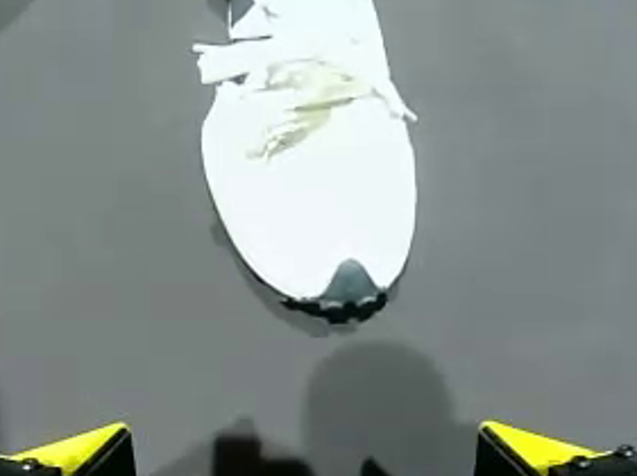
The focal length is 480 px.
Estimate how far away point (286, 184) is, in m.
0.208
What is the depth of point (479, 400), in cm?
22.7
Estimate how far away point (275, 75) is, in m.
0.203
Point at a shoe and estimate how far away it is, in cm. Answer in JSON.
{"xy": [307, 141], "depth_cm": 20.4}
